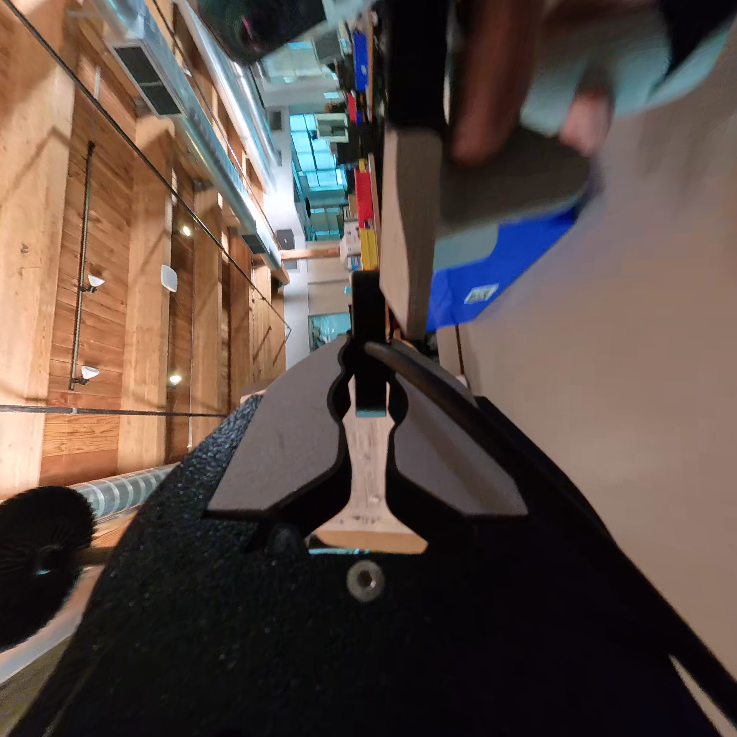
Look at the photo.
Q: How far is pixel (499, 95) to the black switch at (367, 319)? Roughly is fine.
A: Approximately 7 cm.
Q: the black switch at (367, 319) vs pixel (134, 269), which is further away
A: Pixel (134, 269).
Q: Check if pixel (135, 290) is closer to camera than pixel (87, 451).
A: No.
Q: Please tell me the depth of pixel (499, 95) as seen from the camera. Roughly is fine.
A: Approximately 8 cm.
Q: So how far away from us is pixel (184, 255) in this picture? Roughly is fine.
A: Approximately 450 cm.
